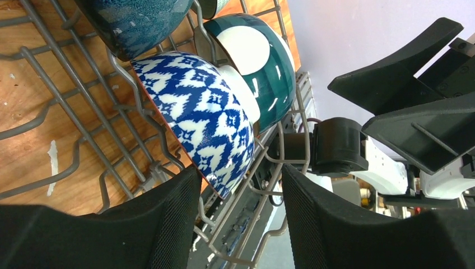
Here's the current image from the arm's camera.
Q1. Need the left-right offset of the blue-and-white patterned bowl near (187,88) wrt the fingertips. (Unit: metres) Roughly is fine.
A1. 0.03 metres left

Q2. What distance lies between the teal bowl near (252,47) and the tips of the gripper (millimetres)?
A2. 90 millimetres

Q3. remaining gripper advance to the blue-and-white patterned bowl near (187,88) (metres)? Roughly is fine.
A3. 0.02 metres

